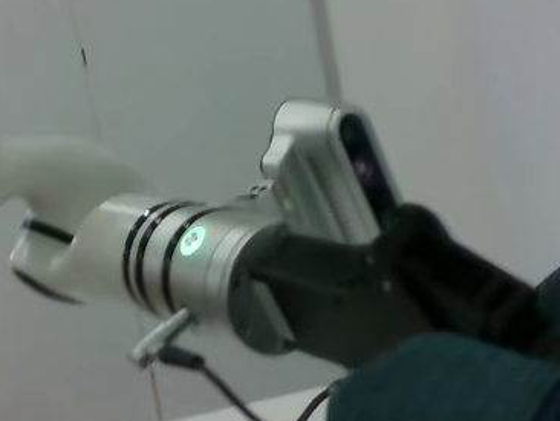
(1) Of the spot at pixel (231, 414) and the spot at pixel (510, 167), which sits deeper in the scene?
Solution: spot at pixel (510, 167)
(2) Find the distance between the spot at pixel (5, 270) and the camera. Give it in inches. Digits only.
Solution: 59.7
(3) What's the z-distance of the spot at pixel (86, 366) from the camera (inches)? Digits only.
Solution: 60.8
